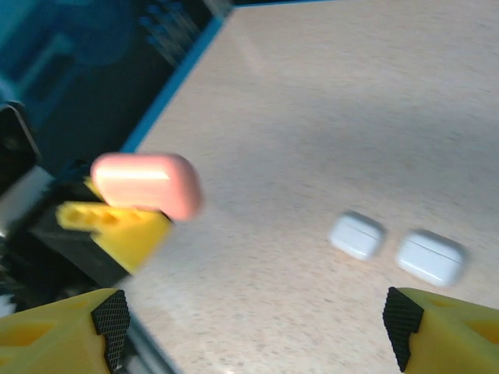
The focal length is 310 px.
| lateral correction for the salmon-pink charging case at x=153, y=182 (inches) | left 2.1 |
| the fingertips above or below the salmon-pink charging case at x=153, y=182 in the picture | below |
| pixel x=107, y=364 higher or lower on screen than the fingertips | lower |
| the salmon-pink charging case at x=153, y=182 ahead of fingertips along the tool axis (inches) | 3.0 |
